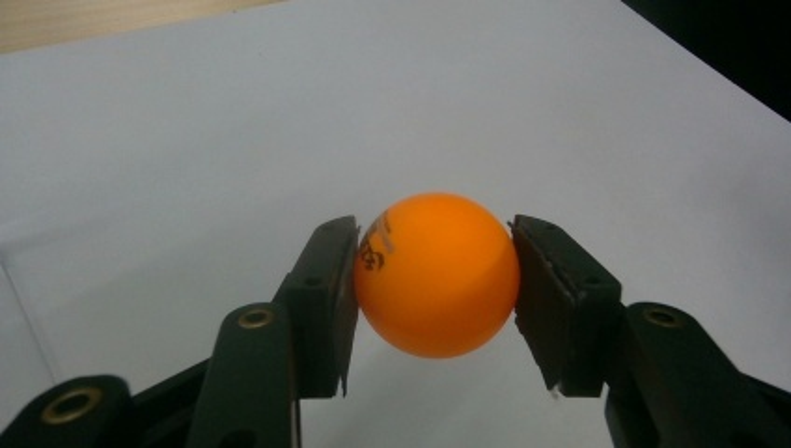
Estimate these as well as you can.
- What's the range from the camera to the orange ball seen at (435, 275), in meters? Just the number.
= 0.072
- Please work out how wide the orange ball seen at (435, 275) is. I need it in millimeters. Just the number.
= 33
